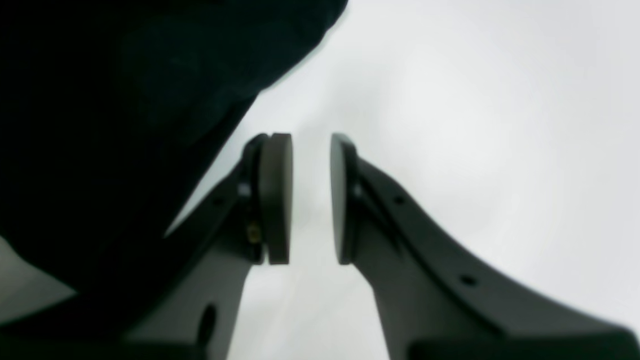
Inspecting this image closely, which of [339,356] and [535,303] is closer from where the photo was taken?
[535,303]

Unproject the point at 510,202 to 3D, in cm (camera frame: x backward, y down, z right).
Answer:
(-20.5, 1.4, 12.3)

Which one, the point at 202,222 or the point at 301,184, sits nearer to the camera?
the point at 202,222

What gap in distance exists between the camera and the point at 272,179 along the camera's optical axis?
8.8 cm

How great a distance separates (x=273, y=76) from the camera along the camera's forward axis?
191 millimetres

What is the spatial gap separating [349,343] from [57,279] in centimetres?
15.7

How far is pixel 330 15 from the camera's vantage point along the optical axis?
0.664ft

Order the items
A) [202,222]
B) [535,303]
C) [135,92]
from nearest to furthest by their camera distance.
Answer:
[535,303], [202,222], [135,92]

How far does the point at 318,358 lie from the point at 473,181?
14.3 cm

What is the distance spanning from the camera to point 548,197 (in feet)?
0.686

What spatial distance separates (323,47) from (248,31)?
0.051 meters

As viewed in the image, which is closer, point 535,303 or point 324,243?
point 535,303

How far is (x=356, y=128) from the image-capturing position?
199mm

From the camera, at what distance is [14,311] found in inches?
6.18

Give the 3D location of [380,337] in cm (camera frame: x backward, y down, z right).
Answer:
(-18.0, 9.0, 3.4)

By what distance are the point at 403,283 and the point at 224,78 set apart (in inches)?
6.12

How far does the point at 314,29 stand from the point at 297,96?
45 mm

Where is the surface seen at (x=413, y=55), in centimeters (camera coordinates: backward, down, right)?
(-21.3, -8.6, 6.4)

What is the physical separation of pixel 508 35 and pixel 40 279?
0.334 m

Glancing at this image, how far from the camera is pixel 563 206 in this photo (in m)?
0.209

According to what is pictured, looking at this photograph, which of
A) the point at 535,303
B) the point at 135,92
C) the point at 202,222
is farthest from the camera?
the point at 135,92

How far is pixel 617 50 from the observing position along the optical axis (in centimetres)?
23.8

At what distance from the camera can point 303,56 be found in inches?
7.78
